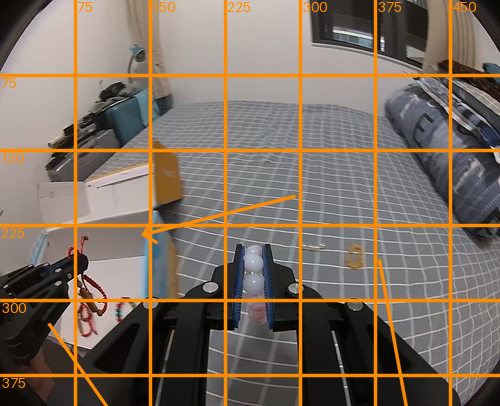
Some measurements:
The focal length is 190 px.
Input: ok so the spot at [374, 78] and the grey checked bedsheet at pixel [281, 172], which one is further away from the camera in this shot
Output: The spot at [374, 78]
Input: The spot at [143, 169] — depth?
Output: Approximately 0.480 metres
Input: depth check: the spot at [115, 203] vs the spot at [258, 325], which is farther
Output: The spot at [115, 203]
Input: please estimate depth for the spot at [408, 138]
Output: Approximately 0.657 metres
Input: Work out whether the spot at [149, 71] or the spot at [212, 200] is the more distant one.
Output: The spot at [149, 71]
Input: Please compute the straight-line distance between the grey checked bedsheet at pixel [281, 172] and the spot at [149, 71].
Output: Approximately 1.133 metres
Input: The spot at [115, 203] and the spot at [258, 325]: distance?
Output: Approximately 0.513 metres
